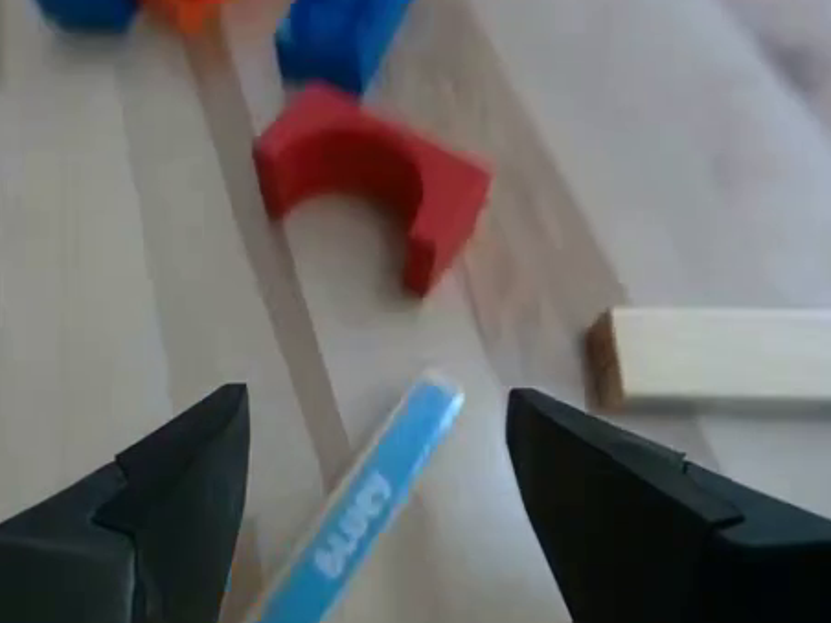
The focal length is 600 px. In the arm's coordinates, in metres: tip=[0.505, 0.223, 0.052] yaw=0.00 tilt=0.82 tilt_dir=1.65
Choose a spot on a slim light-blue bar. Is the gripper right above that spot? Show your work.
Slim light-blue bar: pixel (361, 498)
Where the gripper would land: (385, 437)
Offset right in the picture ≈ -0.005 m
Offset up in the picture ≈ -0.013 m
Picture right, in the arm's axes = (cos(yaw), sin(yaw)) = (cos(0.00), sin(0.00)) = (1.000, 0.000)
Picture up, in the arm's axes = (-sin(yaw), cos(yaw)) = (0.000, 1.000)
Move = offset right · picture right + offset up · picture up = -0.005 · (1.000, 0.000) + (-0.013) · (0.000, 1.000) = (-0.005, -0.013) m
Target = tip + move = (0.505, 0.223) + (-0.005, -0.013) = (0.500, 0.210) m
Distance to move = √((-0.005)² + (-0.013)²) = 0.014 m
Lined up (within 0.02 m)? 0.014 < 0.02, so yes
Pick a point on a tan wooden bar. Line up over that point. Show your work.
Tan wooden bar: pixel (747, 359)
Where the gripper would land: (385, 437)
Offset right in the picture ≈ 0.087 m
Offset up in the picture ≈ 0.019 m
Picture right, in the arm's axes = (cos(yaw), sin(yaw)) = (cos(0.00), sin(0.00)) = (1.000, 0.000)
Picture up, in the arm's axes = (-sin(yaw), cos(yaw)) = (0.000, 1.000)
Move = offset right · picture right + offset up · picture up = 0.087 · (1.000, 0.000) + 0.019 · (0.000, 1.000) = (0.087, 0.019) m
Target = tip + move = (0.505, 0.223) + (0.087, 0.019) = (0.592, 0.242) m
Distance to move = √(0.087² + 0.019²) = 0.089 m
Lined up before the move (within 0.02 m)? 0.089 ≥ 0.02, so no
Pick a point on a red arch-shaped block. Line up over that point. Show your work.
Red arch-shaped block: pixel (379, 173)
Where the gripper would land: (385, 437)
Offset right in the picture ≈ 0.002 m
Offset up in the picture ≈ 0.078 m
Picture right, in the arm's axes = (cos(yaw), sin(yaw)) = (cos(0.00), sin(0.00)) = (1.000, 0.000)
Picture up, in the arm's axes = (-sin(yaw), cos(yaw)) = (0.000, 1.000)
Move = offset right · picture right + offset up · picture up = 0.002 · (1.000, 0.000) + 0.078 · (0.000, 1.000) = (0.002, 0.078) m
Target = tip + move = (0.505, 0.223) + (0.002, 0.078) = (0.507, 0.301) m
Distance to move = √(0.002² + 0.078²) = 0.078 m
Lined up before the move (within 0.02 m)? 0.078 ≥ 0.02, so no
